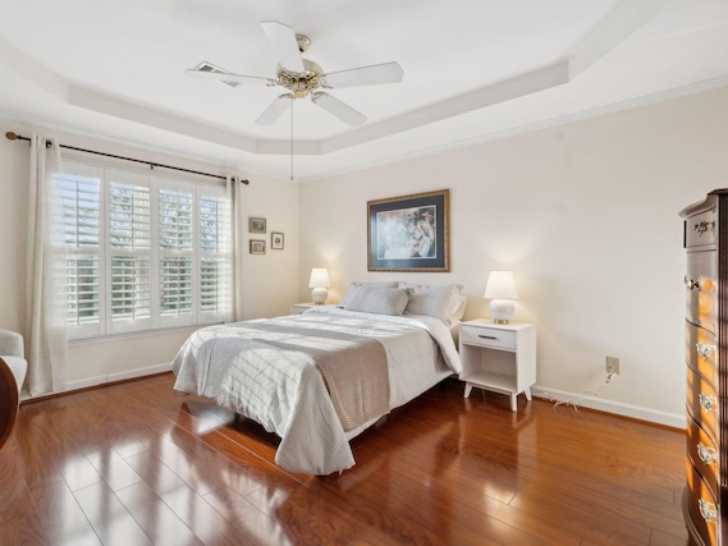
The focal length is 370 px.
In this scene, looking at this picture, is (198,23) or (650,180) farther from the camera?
(650,180)

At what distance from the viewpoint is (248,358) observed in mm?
2376

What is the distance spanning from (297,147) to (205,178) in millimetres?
1138

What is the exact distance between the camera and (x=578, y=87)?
2.59 metres

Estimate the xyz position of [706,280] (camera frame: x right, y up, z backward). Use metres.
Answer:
(1.22, -0.03, -1.33)

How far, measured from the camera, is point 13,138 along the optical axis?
296 cm

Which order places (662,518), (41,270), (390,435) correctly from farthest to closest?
(41,270)
(390,435)
(662,518)

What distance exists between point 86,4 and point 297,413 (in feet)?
8.15

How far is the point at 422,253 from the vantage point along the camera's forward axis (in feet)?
13.1

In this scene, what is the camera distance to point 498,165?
3.48 meters

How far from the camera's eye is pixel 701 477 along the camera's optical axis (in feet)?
4.60

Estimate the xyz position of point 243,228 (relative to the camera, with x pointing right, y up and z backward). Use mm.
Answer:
(-1521, 565, -4599)

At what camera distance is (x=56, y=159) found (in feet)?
10.3

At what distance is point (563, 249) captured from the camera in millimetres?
3128

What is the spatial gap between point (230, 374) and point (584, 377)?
2.77 m

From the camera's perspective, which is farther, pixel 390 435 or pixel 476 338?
pixel 476 338

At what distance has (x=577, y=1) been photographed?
78.0 inches

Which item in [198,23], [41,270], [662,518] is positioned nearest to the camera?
[662,518]

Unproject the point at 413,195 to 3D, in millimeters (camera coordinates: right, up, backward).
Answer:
(544, 857, -4039)

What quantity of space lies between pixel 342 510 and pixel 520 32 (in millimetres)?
2830

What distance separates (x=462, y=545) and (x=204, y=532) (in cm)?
112

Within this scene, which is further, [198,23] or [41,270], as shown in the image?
[41,270]

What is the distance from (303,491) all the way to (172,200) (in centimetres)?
332
